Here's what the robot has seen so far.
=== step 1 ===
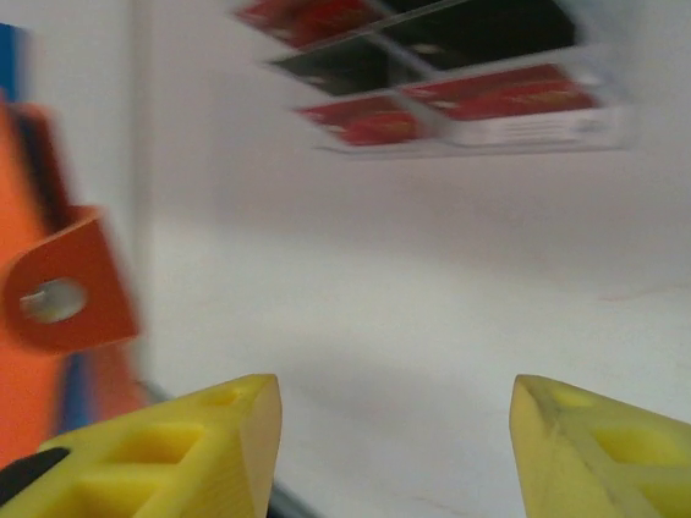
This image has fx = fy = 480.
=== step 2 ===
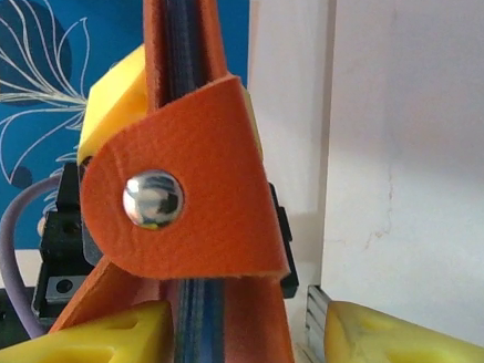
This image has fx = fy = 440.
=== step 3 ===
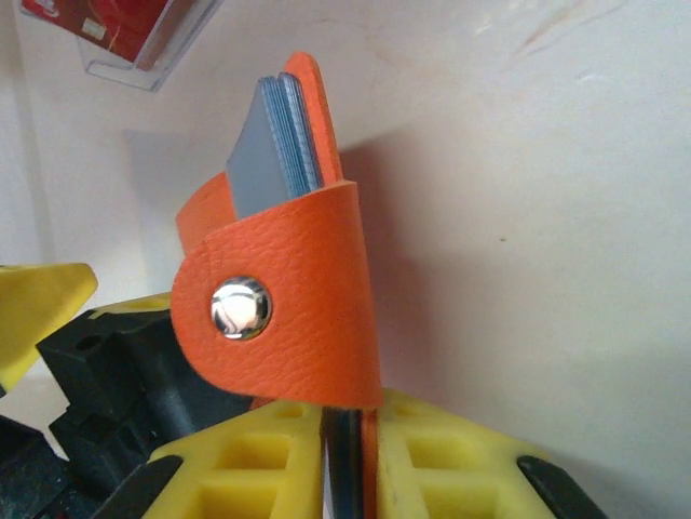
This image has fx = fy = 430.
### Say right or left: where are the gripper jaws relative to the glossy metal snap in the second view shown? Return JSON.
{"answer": "right"}

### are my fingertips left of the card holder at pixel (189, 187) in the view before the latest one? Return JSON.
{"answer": false}

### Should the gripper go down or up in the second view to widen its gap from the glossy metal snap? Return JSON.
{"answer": "down"}

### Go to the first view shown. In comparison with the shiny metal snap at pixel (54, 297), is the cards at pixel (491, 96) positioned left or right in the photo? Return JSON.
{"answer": "right"}

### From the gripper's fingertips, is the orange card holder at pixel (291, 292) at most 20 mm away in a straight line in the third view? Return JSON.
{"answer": false}

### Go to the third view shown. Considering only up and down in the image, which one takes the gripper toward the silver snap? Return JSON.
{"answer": "up"}

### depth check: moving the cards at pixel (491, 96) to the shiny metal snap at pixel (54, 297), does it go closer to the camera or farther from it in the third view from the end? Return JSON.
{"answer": "closer"}

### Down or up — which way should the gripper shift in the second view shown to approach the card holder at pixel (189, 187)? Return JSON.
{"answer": "up"}

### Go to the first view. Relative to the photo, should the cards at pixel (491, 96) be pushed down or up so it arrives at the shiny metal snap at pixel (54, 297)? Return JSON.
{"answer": "down"}

